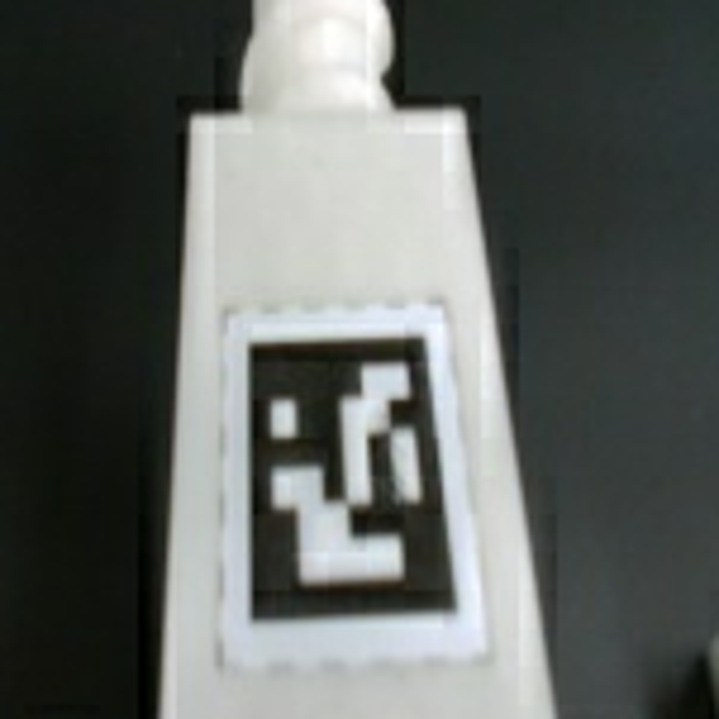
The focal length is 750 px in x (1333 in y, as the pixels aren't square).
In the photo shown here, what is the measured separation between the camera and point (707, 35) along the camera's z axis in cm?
24.9

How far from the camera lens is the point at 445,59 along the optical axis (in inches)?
8.63

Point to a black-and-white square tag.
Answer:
(354, 478)

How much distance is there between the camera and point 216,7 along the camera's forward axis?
0.676ft

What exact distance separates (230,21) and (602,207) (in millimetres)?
106

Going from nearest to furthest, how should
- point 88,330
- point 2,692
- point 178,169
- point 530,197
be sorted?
point 2,692 < point 88,330 < point 178,169 < point 530,197

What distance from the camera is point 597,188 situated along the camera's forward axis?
0.215 m

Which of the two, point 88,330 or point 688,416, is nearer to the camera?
point 88,330

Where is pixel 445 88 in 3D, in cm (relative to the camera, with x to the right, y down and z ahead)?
(2.4, -4.3, 21.5)

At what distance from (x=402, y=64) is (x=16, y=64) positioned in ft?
0.337

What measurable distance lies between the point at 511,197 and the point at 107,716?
128mm

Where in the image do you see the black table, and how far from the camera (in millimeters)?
[92,11], 196 millimeters

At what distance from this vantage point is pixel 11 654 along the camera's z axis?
13.8 cm

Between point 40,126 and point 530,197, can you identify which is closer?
point 40,126

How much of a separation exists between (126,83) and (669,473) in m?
0.145

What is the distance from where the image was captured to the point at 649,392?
0.195m

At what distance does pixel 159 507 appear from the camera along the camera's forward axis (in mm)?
154

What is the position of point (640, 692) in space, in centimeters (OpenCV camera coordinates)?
(6.0, 4.0, 16.6)

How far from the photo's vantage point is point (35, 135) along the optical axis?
0.179m

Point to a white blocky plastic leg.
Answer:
(340,297)
